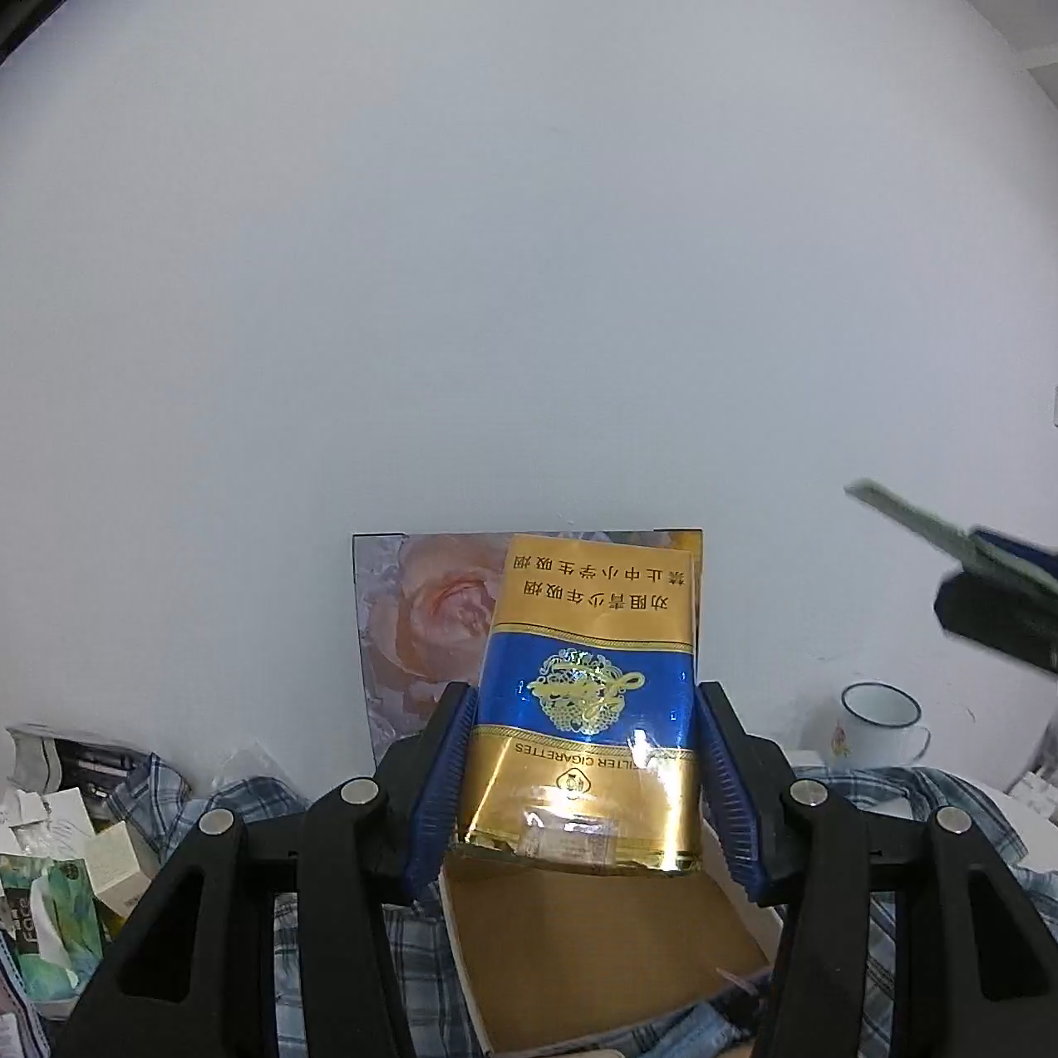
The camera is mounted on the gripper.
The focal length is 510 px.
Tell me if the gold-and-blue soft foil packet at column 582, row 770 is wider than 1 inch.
Yes.
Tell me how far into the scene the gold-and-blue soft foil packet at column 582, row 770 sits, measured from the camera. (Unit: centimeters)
It's about 9.9 centimeters away.
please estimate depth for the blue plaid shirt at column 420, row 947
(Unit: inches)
It's roughly 12.1 inches from the lens.
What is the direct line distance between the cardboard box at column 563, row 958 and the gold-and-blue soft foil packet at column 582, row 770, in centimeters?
~33.7 centimeters
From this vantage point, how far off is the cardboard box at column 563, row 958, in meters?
I'd say 0.308 meters.
